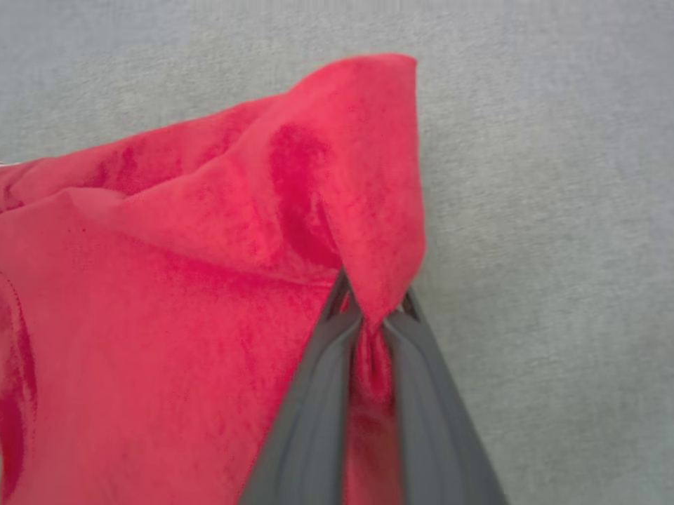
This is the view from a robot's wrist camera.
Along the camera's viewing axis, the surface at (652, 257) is 14cm out.
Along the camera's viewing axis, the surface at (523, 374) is 14cm out.
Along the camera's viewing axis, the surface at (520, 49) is 17cm out.
